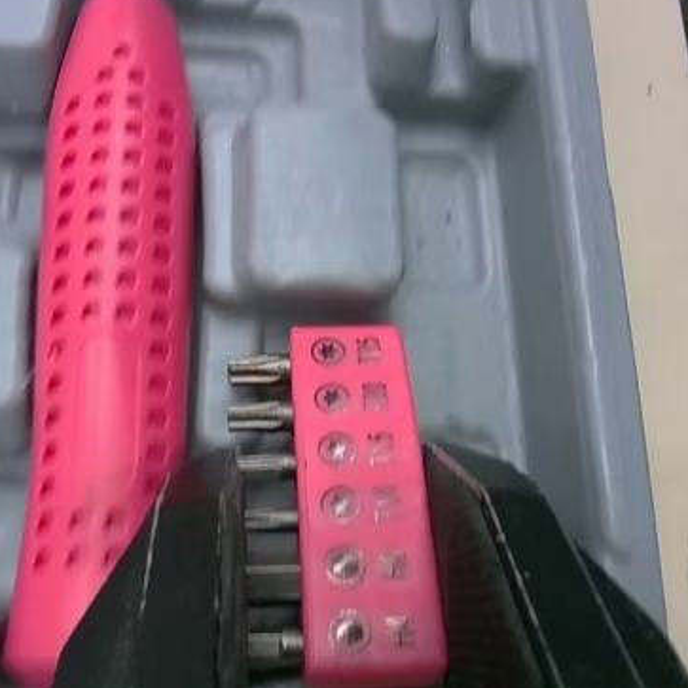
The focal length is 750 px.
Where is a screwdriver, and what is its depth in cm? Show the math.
Position in the image: (114, 290)
Edge pixels: (36, 335), (189, 347)
Apparent size = sqrt((189 - 36)**2 + (347 - 335)**2) = 153 px
Real size ~ 2.1 cm
Distance = focal length * real size / apparent size = 750 * 2.1 / 153 = 10.3 cm
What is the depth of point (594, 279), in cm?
10.7
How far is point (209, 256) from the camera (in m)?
0.11
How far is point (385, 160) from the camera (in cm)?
11.1
